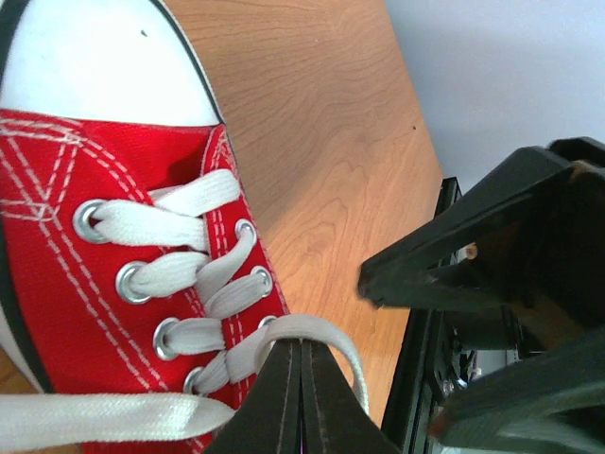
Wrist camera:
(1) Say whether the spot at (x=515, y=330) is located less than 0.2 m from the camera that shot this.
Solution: nope
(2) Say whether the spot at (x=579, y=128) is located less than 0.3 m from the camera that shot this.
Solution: nope
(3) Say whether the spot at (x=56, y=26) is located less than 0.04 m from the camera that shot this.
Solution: nope
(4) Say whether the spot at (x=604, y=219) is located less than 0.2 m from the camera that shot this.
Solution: yep
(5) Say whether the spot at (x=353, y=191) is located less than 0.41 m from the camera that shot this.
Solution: yep
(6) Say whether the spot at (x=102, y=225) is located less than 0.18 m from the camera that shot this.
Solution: yep
